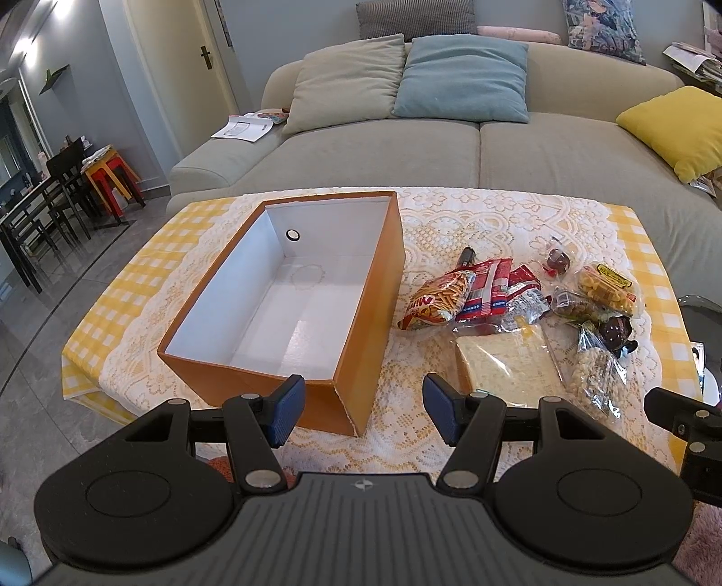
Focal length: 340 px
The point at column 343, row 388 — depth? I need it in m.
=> 0.263
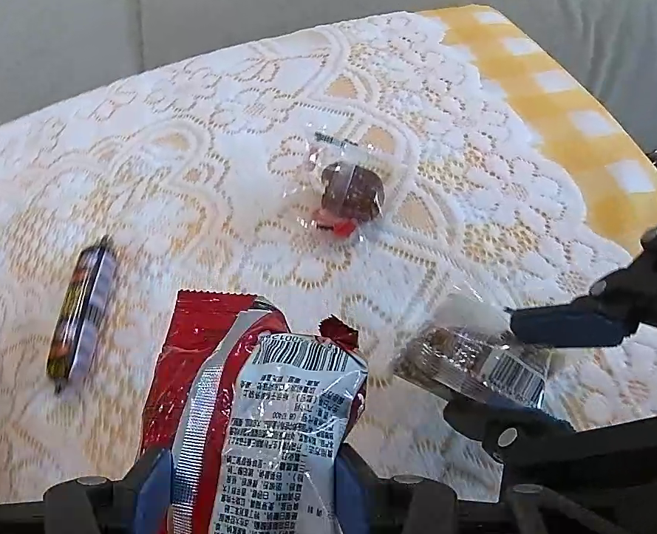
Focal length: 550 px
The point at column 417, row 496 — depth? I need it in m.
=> 0.093
